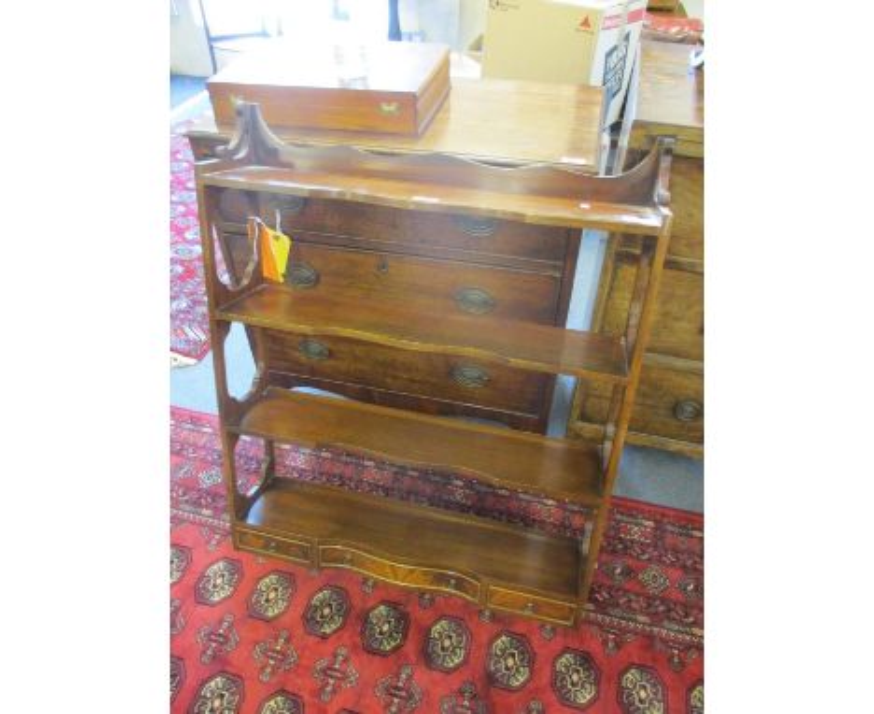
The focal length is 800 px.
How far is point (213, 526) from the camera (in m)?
1.71
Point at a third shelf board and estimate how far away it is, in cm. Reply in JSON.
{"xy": [434, 333], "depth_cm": 137.0}
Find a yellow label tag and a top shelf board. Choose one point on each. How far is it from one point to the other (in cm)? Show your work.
Yellow label tag: at (273, 251), depth ~ 138.8 cm
Top shelf board: at (441, 197), depth ~ 125.9 cm
Offset in the image plane ~ 29.9 cm
Depth offset = 138.8 - 125.9 = 12.9 cm
Distance = sqrt(offset in the image plane**2 + depth offset**2) = sqrt(29.9**2 + 12.9**2) = 32.6 cm
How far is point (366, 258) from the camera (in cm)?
154.5
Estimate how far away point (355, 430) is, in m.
1.57
